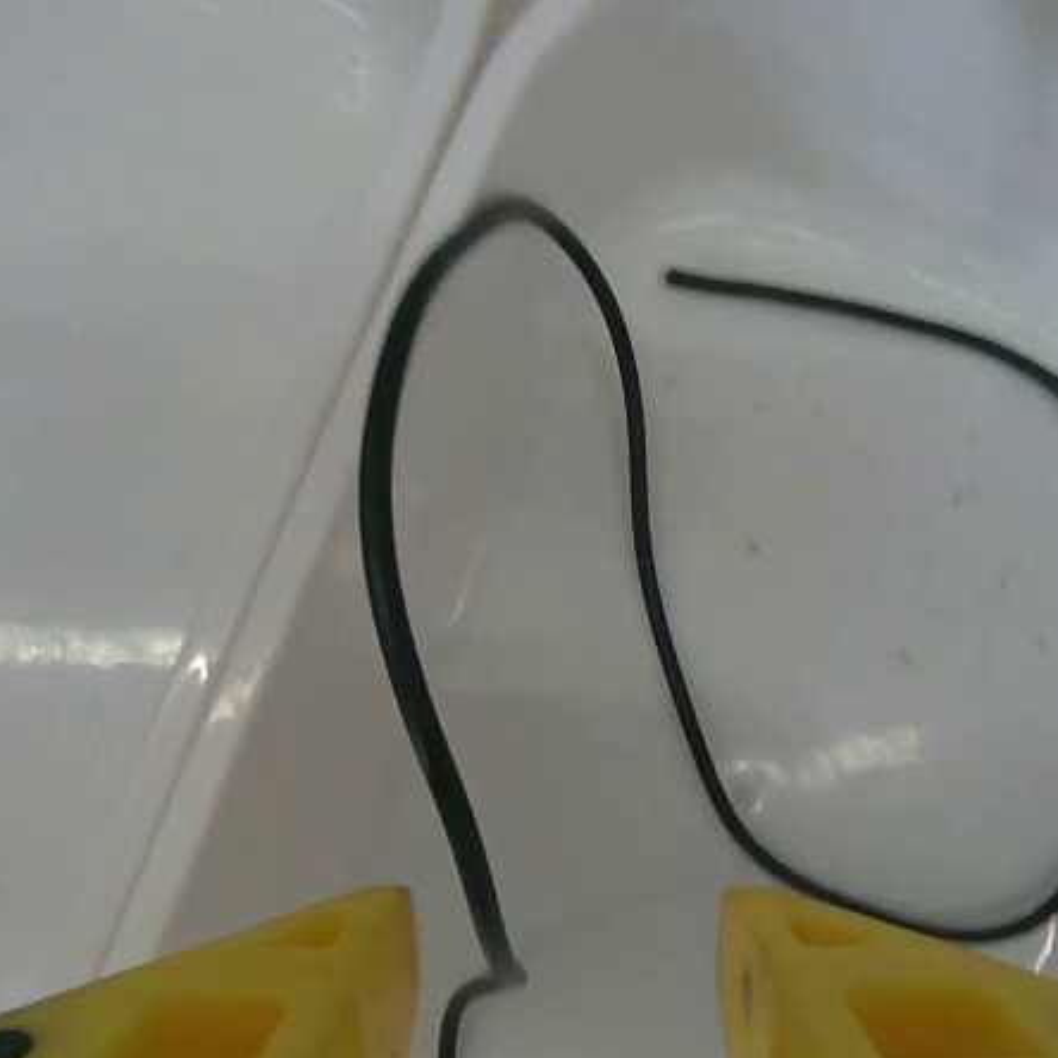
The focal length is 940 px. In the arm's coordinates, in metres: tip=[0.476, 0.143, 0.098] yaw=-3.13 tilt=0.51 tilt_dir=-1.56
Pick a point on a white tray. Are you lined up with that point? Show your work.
White tray: at (103, 225)
Spot straight below the gripper: (565, 792)
Gap right in the picture ≈ -0.087 m
Gap up in the picture ≈ 0.107 m
Picture right, in the arm's axes = (cos(yaw), sin(yaw)) = (cos(-3.13), sin(-3.13)) = (-1.000, -0.012)
Picture up, in the arm's axes = (-sin(yaw), cos(yaw)) = (0.012, -1.000)
Move = gap right * picture right + gap up * picture up = -0.087 * (-1.000, -0.012) + 0.107 * (0.012, -1.000) = (0.088, -0.106) m
Target = tip + move = (0.476, 0.143) + (0.088, -0.106) = (0.564, 0.037) m
Distance to move = sqrt(0.088^2 + (-0.106)^2) = 0.138 m
Lined up (within 0.02 m)? 0.138 >= 0.02, so no
